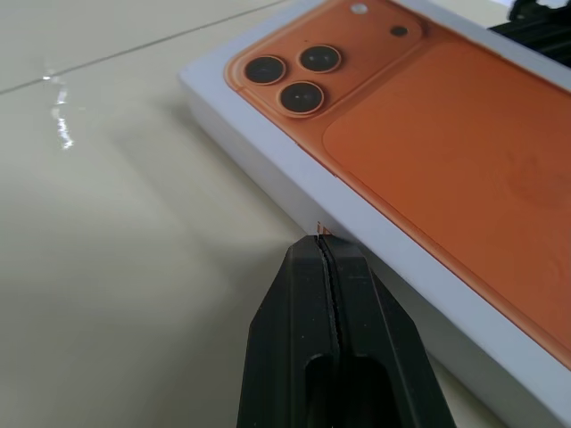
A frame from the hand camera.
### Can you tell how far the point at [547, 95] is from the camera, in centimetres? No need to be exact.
It's about 10 centimetres away.

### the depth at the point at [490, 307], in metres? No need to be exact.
Its depth is about 0.07 metres.

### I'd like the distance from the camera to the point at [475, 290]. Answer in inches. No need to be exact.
The point at [475, 290] sits about 3 inches away.

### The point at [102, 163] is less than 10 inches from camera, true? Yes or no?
yes

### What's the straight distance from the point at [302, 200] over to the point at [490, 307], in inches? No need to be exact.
Approximately 2 inches.

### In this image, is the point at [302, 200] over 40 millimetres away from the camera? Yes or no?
yes

